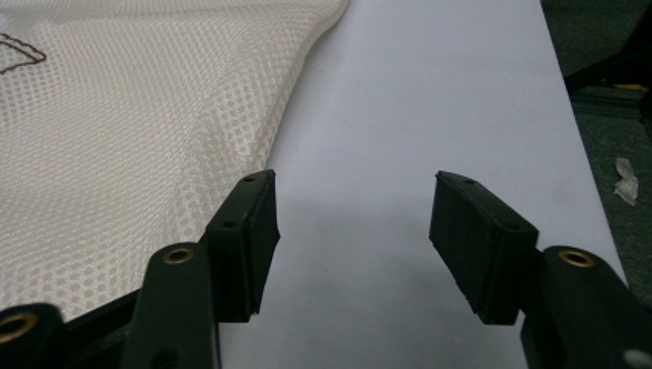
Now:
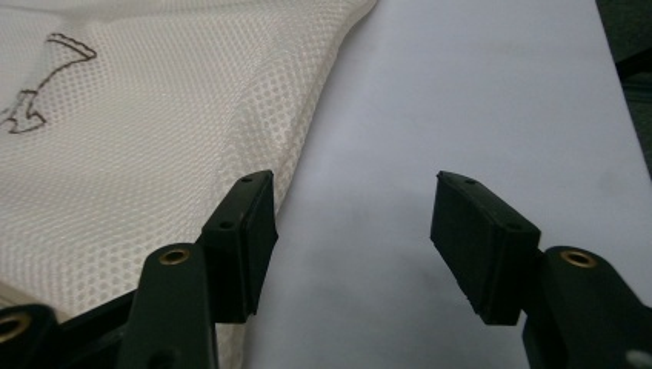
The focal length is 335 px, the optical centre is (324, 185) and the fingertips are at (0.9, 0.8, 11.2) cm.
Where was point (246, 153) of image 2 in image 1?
[208, 166]
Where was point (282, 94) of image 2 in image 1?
[246, 105]
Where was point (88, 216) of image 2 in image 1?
[32, 233]
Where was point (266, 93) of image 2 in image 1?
[230, 103]
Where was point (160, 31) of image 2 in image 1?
[118, 35]
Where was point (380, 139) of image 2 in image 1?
[349, 149]
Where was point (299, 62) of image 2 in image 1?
[264, 72]
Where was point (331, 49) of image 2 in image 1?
[297, 60]
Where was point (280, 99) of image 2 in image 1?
[244, 109]
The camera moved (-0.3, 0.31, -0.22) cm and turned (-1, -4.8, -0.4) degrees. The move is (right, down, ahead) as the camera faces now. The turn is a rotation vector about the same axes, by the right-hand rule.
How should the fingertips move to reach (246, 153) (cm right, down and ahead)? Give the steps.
Same point in image 1: (208, 166)
Lens distortion: small
Without the rotation = (208, 166) rotated by (1, 4.8, 0.4) degrees = (239, 160)
Parallax in x = 239 - 246 = -7 px, too small to triangulate
Estimated depth ≈ 15.5 cm
Right of the camera = (x - centre x) · depth / focal length = (246 - 324) · 15.5 / 335 = -3.6 cm
Down from the camera = (y - centre y) · depth / focal length = (153 - 185) · 15.5 / 335 = -1.5 cm
From the fingertips = (right, down, depth) - fingertips = (-3.6, -1.5, 15.5) - (0.9, 0.8, 11.2) = (-4.5, -2.3, 4.3) cm
Between the fingers? no
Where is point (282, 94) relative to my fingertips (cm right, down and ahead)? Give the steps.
Same point in image 1: (246, 105)
Lens distortion: small
Without the rotation = (246, 105) rotated by (1, 4.8, 0.4) degrees = (275, 100)
Parallax in x = 275 - 282 = -7 px, too small to triangulate
Estimated depth ≈ 16.6 cm
Right of the camera = (x - centre x) · depth / focal length = (282 - 324) · 16.6 / 335 = -2.1 cm
Down from the camera = (y - centre y) · depth / focal length = (94 - 185) · 16.6 / 335 = -4.5 cm
From the fingertips = (right, down, depth) - fingertips = (-2.1, -4.5, 16.6) - (0.9, 0.8, 11.2) = (-3.0, -5.3, 5.4) cm
Between the fingers? no
